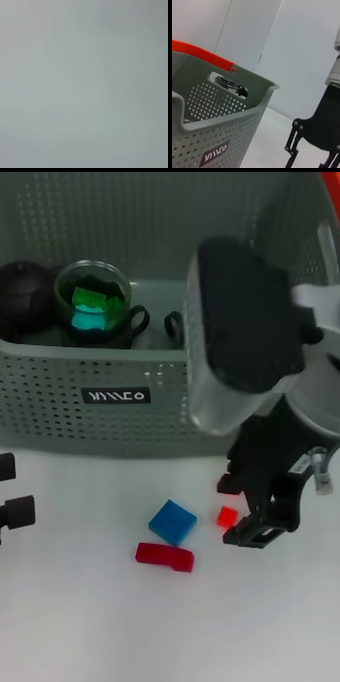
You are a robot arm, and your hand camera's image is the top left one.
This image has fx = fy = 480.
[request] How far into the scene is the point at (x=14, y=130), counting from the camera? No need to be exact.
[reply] 0.30 meters.
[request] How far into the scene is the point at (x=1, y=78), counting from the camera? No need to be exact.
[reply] 0.31 meters.
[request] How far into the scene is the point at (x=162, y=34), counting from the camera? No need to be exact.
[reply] 0.32 meters.
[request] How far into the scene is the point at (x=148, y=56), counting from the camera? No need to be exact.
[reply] 0.32 meters.
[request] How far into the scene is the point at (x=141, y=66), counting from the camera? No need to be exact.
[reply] 0.32 meters.
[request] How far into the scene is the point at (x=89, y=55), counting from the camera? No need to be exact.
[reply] 0.32 meters.
